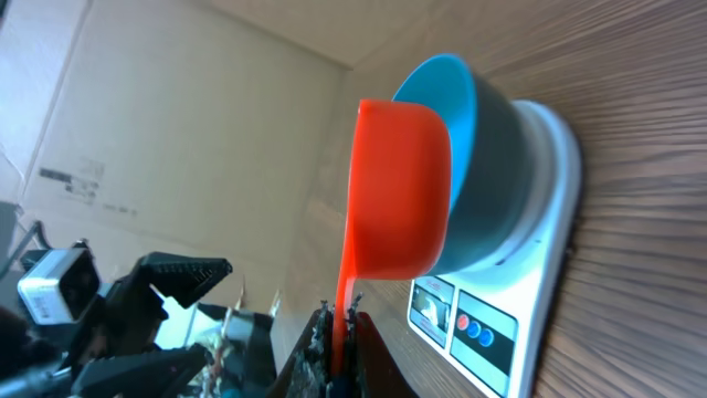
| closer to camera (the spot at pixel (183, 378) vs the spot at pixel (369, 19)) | The spot at pixel (183, 378). |
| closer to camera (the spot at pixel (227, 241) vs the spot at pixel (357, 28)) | The spot at pixel (357, 28). |
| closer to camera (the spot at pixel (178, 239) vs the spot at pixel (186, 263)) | The spot at pixel (186, 263). |
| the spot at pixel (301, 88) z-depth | 1.018 m. |
